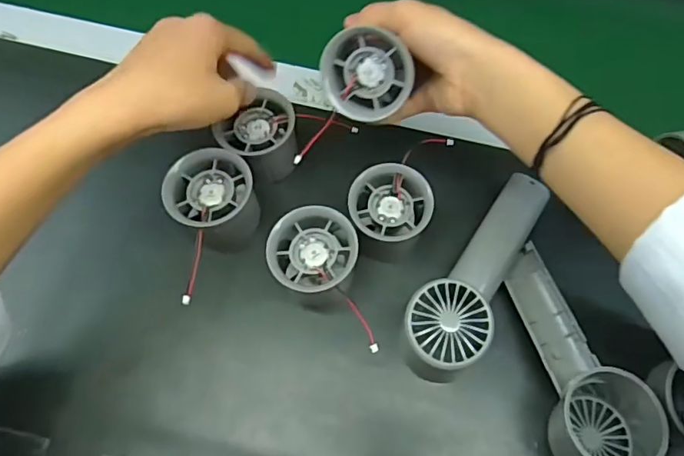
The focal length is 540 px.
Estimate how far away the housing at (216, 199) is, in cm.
37.5
